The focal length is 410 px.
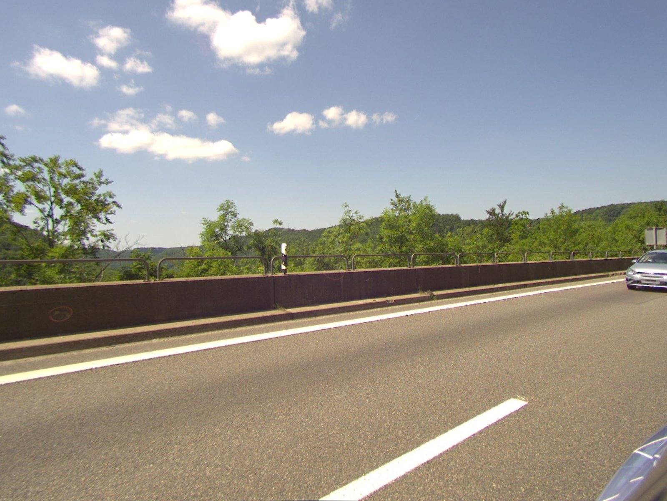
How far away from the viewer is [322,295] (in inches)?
385

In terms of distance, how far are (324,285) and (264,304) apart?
5.58 ft

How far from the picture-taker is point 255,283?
8.56 metres

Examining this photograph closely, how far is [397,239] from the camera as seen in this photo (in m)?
21.4

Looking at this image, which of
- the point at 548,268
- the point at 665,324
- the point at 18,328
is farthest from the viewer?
the point at 548,268

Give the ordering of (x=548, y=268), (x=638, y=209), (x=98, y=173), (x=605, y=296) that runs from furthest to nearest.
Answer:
1. (x=638, y=209)
2. (x=548, y=268)
3. (x=98, y=173)
4. (x=605, y=296)

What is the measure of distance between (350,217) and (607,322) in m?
13.5

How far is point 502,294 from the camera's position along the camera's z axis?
41.9 ft

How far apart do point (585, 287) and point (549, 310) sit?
22.0 ft

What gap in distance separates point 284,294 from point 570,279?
14.2 meters

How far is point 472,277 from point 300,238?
43.0ft

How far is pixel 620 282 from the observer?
17.5 meters

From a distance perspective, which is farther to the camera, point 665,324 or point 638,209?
point 638,209

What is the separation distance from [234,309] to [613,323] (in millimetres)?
7448

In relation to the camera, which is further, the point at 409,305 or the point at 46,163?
the point at 46,163

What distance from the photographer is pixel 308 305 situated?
912 centimetres

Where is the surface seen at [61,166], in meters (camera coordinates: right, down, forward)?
(-9.56, -2.85, 14.11)

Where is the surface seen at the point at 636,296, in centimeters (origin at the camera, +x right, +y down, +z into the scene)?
(914, 133, 1297)

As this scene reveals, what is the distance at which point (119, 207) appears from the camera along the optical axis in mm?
17205

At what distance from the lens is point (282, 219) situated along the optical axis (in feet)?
65.1

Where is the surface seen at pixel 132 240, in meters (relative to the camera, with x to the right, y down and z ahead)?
(-8.06, -0.39, 16.25)

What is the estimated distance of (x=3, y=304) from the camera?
18.6 ft

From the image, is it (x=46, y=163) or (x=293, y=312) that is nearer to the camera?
(x=293, y=312)
